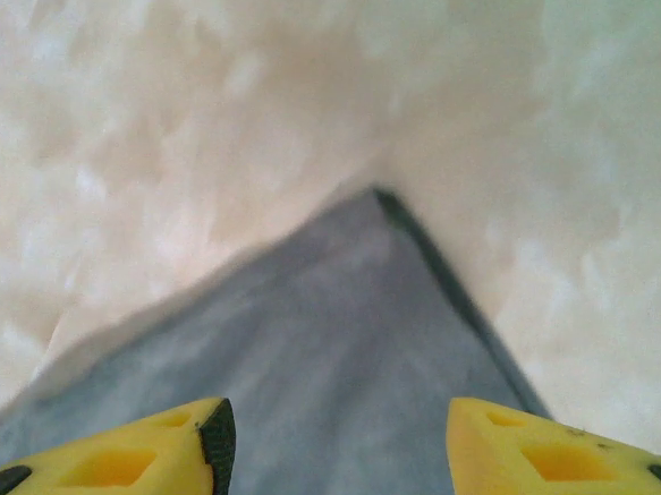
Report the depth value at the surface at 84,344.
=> 19.3cm
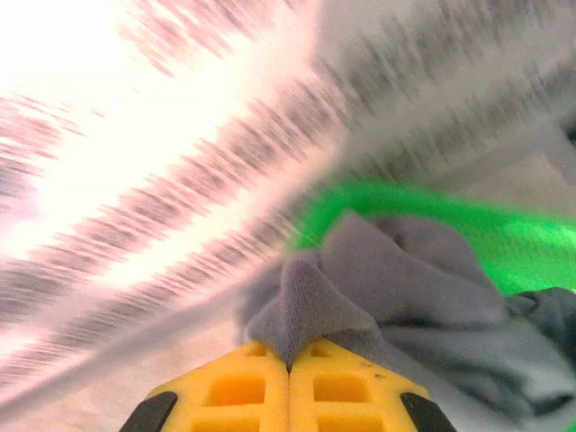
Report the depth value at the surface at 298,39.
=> 25.8cm
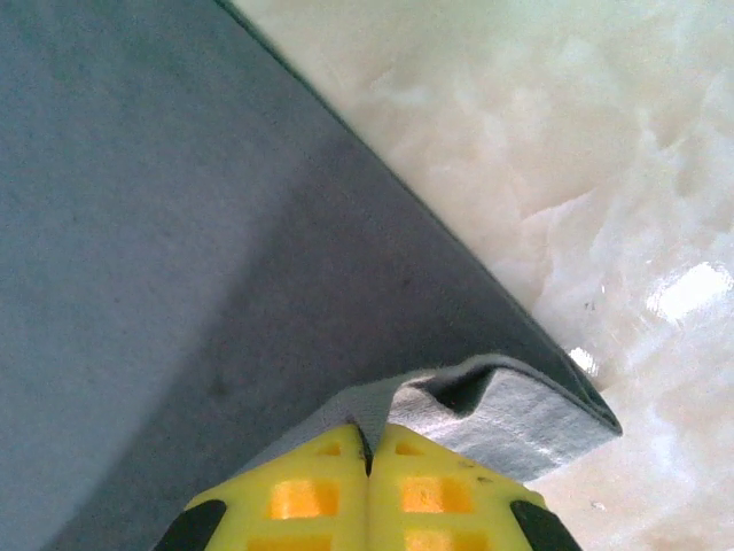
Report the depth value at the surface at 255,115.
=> 15.2cm
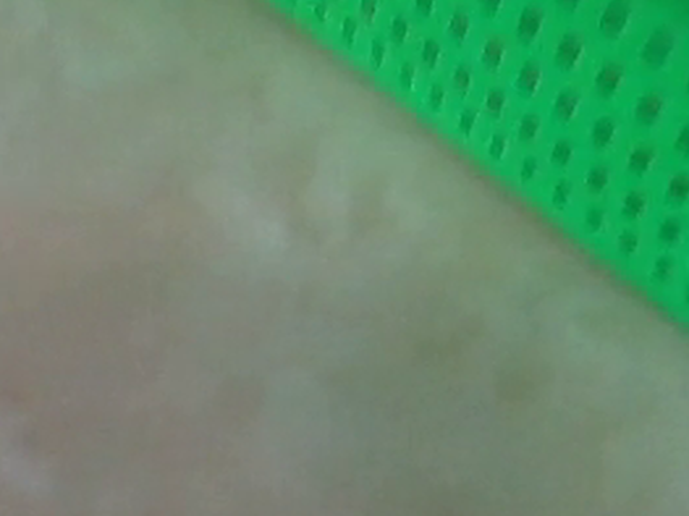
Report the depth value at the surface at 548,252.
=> 21.0cm
